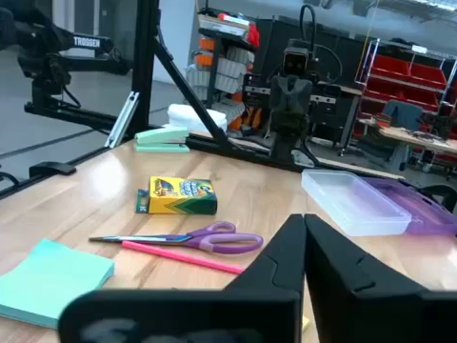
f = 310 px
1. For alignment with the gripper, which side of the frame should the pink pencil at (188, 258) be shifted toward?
right
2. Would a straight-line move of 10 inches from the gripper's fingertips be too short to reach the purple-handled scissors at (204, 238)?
Yes.
